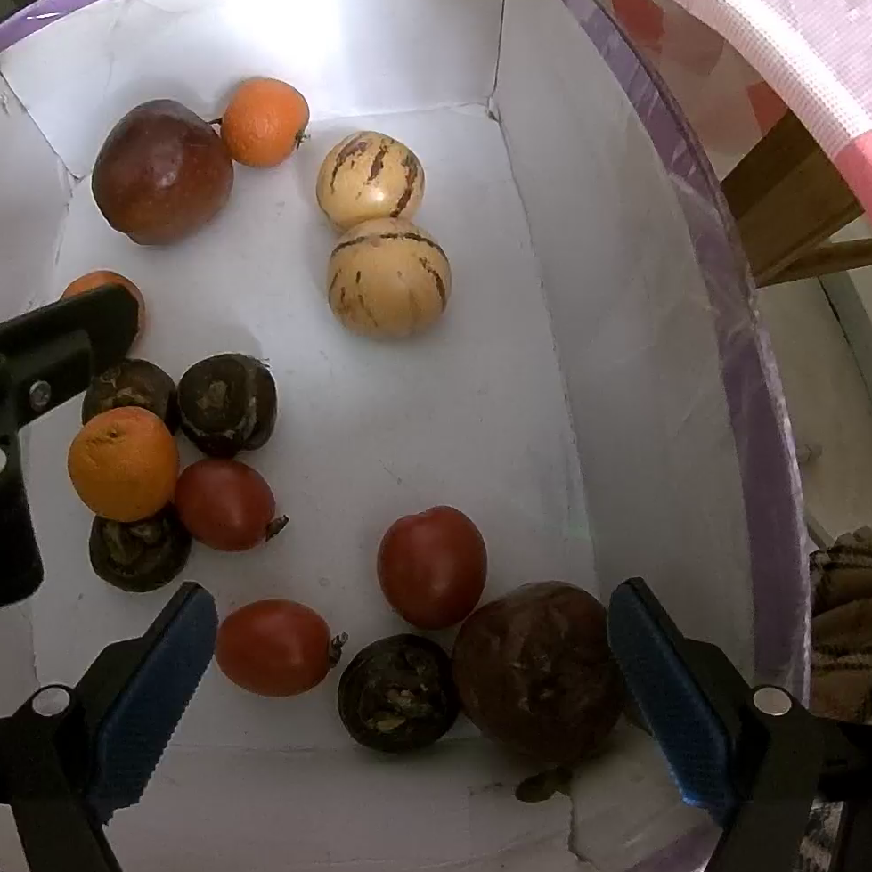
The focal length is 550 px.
<question>If the gripper were directly over the brown fruit at (161, 175) but should be over the red fruit at (434, 553), which way should it shift to correct the error, left or right?</question>
<answer>Right.</answer>
<question>If a sheet slid horizontally across the camera's lens and covered the small orange at (122, 460) before the red fruit at (434, 553), which side did it come in from, right or left?</question>
<answer>Left.</answer>
<question>Would turning the camera to the right make the small orange at (122, 460) drift toward the edge of the frame?</question>
<answer>Yes.</answer>
